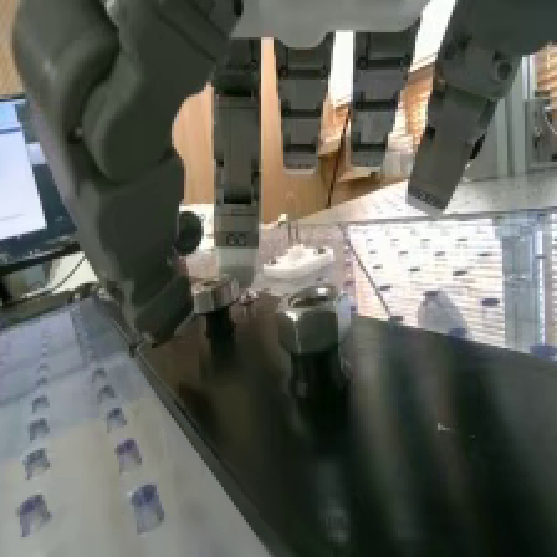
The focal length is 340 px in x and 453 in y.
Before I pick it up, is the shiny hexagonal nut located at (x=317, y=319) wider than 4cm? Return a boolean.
False

